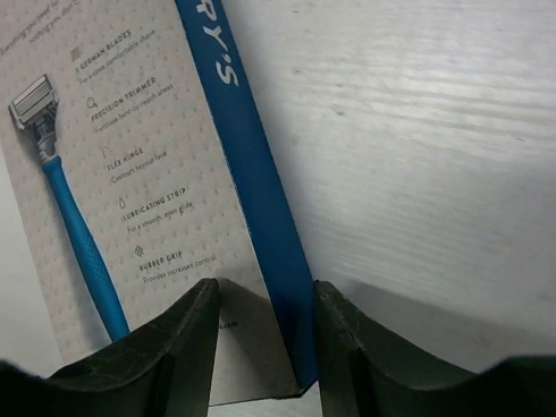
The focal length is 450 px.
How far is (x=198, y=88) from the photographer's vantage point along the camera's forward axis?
14.7cm

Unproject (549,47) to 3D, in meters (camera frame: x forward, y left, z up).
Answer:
(0.132, -0.078, 0.047)

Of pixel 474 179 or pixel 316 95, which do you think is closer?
pixel 474 179

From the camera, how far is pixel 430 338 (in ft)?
0.50

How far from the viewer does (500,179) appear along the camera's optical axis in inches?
5.49

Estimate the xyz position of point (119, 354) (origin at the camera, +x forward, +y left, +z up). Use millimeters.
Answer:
(82, 30, -28)

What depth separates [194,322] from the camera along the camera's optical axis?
0.10m

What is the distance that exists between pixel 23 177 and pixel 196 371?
0.13m

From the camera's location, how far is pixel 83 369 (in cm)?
7.3

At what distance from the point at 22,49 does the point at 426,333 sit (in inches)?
7.65

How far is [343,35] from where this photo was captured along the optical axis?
0.16 m

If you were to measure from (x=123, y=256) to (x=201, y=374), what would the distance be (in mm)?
69

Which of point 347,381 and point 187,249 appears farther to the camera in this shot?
point 187,249

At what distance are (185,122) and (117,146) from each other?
3.2cm

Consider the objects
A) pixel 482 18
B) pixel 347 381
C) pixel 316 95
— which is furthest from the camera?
pixel 316 95

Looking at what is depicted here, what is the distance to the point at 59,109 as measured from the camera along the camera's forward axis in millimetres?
176

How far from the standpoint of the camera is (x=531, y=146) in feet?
0.44

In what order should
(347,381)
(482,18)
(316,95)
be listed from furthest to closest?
(316,95), (482,18), (347,381)

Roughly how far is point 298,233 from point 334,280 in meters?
0.02

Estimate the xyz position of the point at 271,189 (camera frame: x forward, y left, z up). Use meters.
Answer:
(0.162, 0.002, 0.007)

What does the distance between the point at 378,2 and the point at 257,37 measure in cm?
4.6

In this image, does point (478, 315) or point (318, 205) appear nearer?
point (478, 315)

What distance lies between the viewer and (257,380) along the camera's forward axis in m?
0.14
